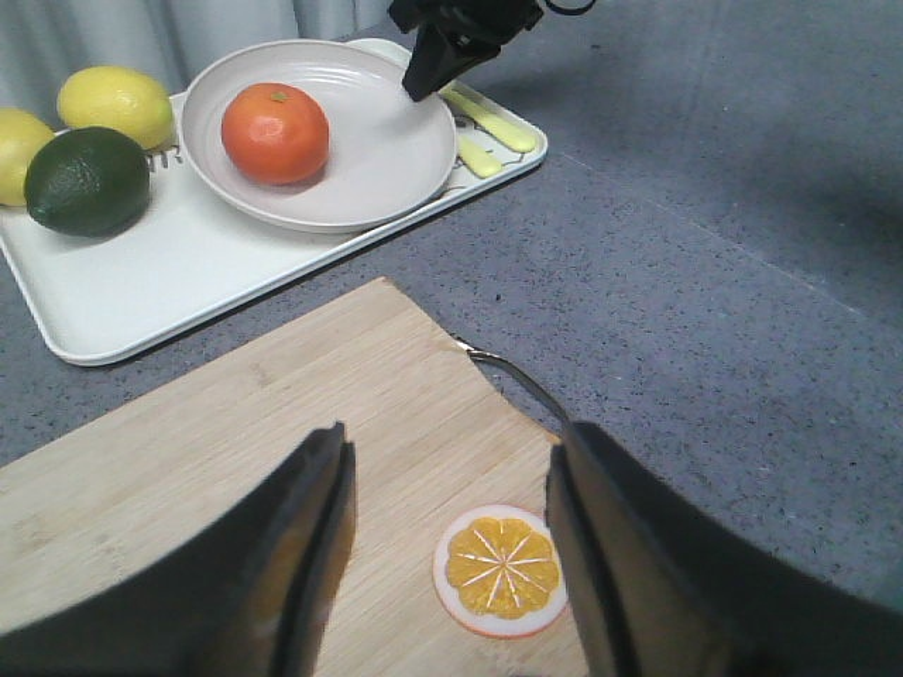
the orange at column 274, row 130 how wide
[A] 30.9cm [B] 15.0cm [C] 7.3cm

C

Camera-to-tray at column 105, row 299 range?
[A] 43.4cm [B] 73.3cm

A

Tell me the distance from the camera to the plate at column 392, row 144.
[A] 108.2cm [B] 39.2cm [C] 55.0cm [D] 77.1cm

C

Which is closer to where the photo was taken from, the wooden cutting board or the orange at column 274, row 130?
[A] the orange [B] the wooden cutting board

B

